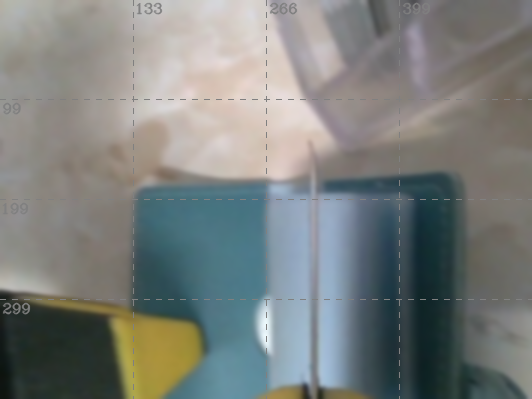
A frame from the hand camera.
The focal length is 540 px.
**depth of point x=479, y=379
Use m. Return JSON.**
{"estimate_m": 0.113}

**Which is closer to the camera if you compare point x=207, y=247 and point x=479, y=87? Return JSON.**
{"estimate": "point x=479, y=87"}

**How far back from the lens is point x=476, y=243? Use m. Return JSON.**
{"estimate_m": 0.154}

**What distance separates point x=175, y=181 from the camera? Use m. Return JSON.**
{"estimate_m": 0.229}

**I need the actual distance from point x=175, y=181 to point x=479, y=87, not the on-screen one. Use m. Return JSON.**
{"estimate_m": 0.127}

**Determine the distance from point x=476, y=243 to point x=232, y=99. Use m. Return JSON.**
{"estimate_m": 0.106}

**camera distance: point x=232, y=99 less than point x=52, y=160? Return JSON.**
{"estimate": true}

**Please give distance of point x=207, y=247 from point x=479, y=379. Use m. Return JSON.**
{"estimate_m": 0.117}

